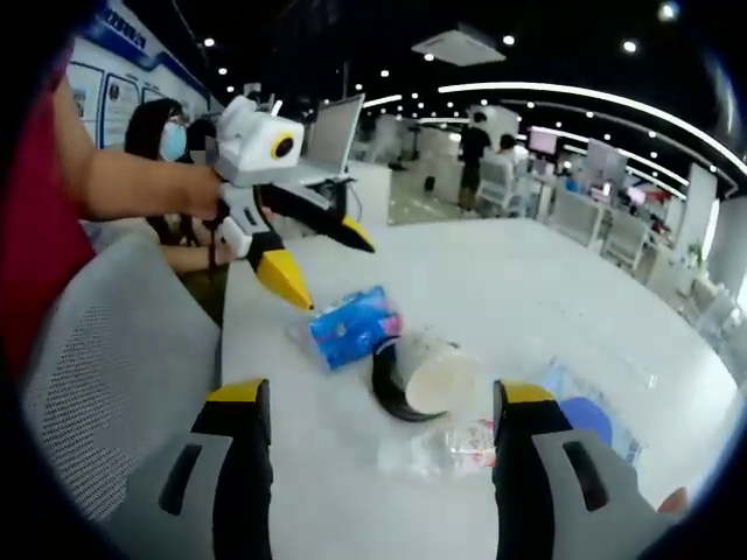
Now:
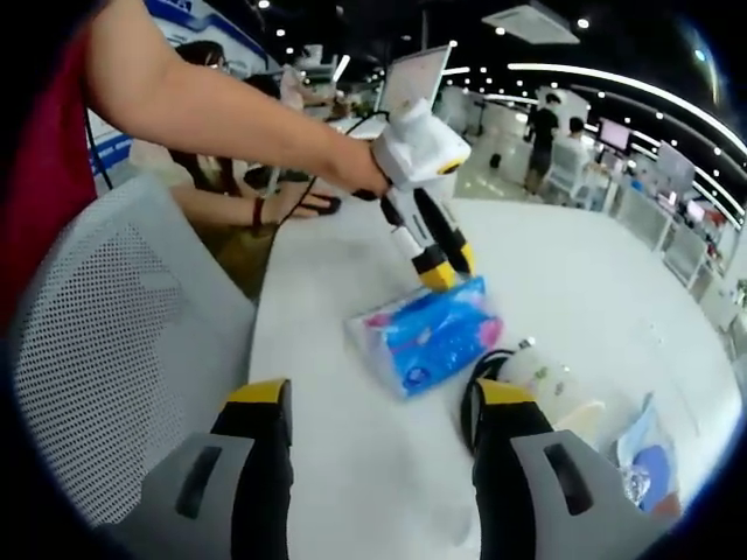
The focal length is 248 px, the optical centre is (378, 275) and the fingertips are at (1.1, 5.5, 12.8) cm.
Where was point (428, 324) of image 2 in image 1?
[342, 320]
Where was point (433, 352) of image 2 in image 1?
[348, 341]
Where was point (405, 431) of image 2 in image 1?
[332, 396]
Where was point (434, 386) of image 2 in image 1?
[351, 365]
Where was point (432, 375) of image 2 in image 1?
[348, 356]
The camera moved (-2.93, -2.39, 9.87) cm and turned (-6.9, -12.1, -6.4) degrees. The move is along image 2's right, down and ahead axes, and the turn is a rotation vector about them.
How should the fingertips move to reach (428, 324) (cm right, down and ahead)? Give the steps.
In image 1: (342, 320)
Lens distortion: too large to triangulate
Estimated depth ≈ 21.2 cm
Right of the camera ≈ 4.4 cm
Down from the camera ≈ 4.3 cm
From the fingertips = (right, down, depth) - fingertips = (4.4, 4.3, 21.2) - (1.1, 5.5, 12.8) = (3.3, -1.2, 8.4) cm
If I closed now, would that point be between the fingertips? no
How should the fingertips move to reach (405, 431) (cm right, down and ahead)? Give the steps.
In image 1: (332, 396)
Lens distortion: too large to triangulate
Estimated depth ≈ 16.3 cm
Right of the camera ≈ 2.1 cm
Down from the camera ≈ 12.0 cm
From the fingertips = (right, down, depth) - fingertips = (2.1, 12.0, 16.3) - (1.1, 5.5, 12.8) = (1.0, 6.5, 3.5) cm
If I closed now, would that point be between the fingertips? no
